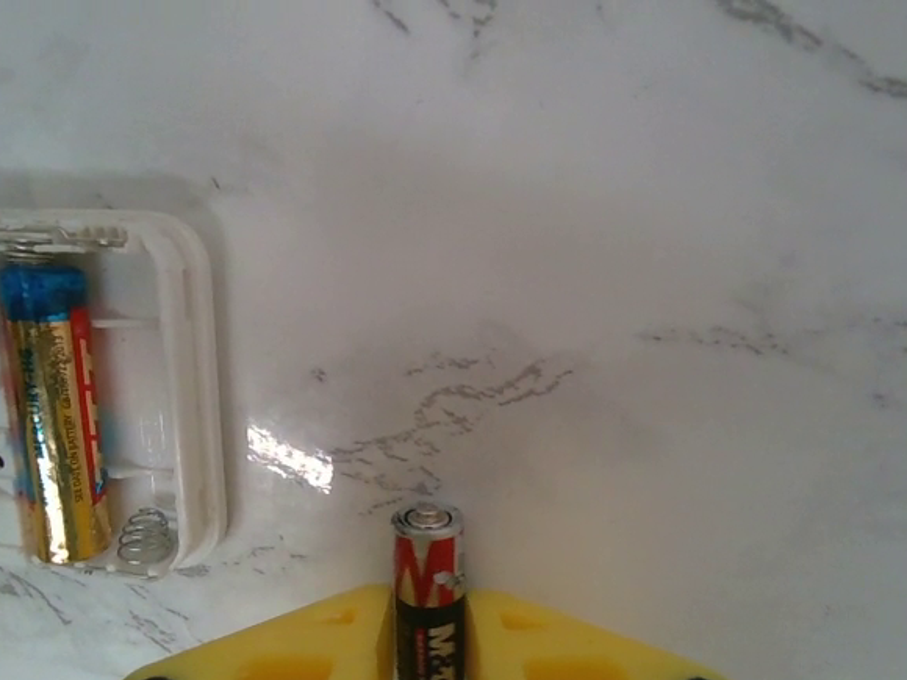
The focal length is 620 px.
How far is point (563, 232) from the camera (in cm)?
8.0
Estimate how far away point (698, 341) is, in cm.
8.0
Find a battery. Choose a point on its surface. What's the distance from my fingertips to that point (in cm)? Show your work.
Where the fingertips would meet: at (430, 617), depth ≈ 9.3 cm
Battery: at (43, 316), depth ≈ 8.1 cm
Forward = object depth - fingertip depth = 8.1 - 9.3 = -1.2 cm
Right of the fingertips ≈ -5.2 cm
Down from the fingertips ≈ -4.5 cm
Total distance = √(forward² + right² + down²) = √((-1.2)² + (-5.2)² + (-4.5)²) = 7.0 cm
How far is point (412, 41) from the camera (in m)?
0.08
